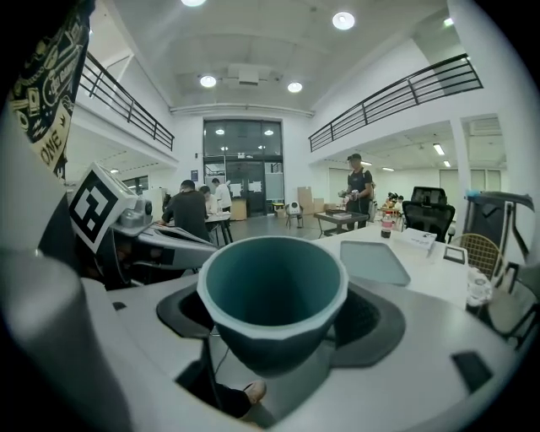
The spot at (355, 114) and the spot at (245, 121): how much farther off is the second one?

2.11 meters

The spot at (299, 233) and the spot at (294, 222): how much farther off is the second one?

1.25 meters

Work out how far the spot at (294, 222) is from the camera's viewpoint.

4.43 meters

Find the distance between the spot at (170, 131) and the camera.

3.70 meters

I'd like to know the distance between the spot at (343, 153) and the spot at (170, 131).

6.74 meters

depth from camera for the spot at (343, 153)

4.09 meters

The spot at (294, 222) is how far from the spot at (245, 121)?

4.97 meters

